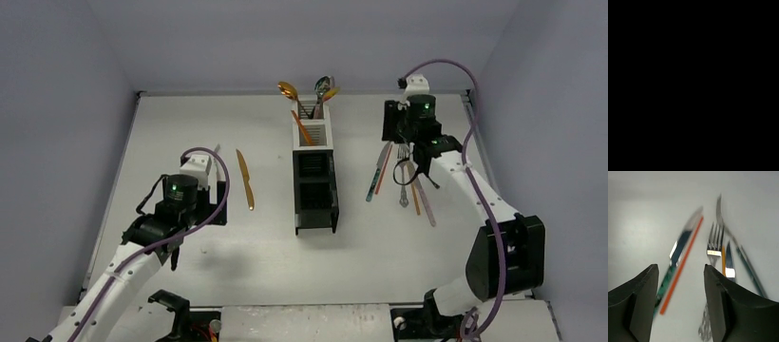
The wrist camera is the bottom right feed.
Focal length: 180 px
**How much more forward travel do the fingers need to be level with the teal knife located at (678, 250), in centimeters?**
about 11.7 centimeters

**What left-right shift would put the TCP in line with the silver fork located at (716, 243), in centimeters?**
right: 6.4 centimeters

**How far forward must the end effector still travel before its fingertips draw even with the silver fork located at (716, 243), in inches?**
about 5.0 inches

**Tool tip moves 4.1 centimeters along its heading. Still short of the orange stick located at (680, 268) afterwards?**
yes

